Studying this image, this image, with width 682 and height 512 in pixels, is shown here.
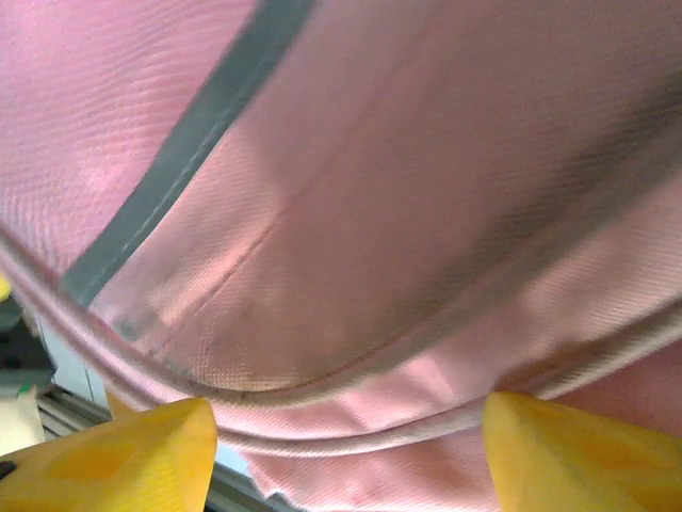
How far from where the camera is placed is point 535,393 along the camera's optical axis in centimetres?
8.6

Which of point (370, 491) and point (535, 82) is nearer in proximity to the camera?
point (535, 82)

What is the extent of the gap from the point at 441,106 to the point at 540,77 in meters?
0.018

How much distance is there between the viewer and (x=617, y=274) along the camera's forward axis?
7.6 centimetres

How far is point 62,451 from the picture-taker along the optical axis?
6.8cm

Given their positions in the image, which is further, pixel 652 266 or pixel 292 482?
pixel 292 482

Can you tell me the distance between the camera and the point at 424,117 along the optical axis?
86mm

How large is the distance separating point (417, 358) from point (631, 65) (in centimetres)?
6.7

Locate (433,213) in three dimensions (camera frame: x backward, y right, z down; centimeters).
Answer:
(-8.9, 2.0, -1.0)

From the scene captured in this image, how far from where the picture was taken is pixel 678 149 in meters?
0.069

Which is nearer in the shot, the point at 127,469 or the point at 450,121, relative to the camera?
the point at 127,469

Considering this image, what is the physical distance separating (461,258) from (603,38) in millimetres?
46

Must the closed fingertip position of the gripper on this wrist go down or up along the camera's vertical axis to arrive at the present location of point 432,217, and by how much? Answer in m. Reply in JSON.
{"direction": "up", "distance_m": 0.044}

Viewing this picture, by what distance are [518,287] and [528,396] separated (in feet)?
0.077

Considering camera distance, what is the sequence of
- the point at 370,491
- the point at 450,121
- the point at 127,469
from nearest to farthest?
1. the point at 127,469
2. the point at 450,121
3. the point at 370,491

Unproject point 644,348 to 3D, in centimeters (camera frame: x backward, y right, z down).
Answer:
(-7.7, 5.6, 1.6)

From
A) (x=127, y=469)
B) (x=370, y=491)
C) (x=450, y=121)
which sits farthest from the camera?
(x=370, y=491)

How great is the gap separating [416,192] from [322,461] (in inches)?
3.16

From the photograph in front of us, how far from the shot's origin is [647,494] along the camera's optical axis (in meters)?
0.057

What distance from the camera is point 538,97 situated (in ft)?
0.253

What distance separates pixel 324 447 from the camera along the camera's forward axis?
0.110 m

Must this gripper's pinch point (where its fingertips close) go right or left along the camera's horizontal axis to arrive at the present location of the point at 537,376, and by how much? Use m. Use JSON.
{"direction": "right", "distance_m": 0.039}

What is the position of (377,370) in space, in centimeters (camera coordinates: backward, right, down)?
(-9.7, 0.9, 2.5)

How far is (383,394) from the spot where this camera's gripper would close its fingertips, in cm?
1.1

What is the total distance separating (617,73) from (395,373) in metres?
0.072

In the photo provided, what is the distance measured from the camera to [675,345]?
78mm

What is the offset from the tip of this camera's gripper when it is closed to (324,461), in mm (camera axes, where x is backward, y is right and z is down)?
(-26, -7, 23)
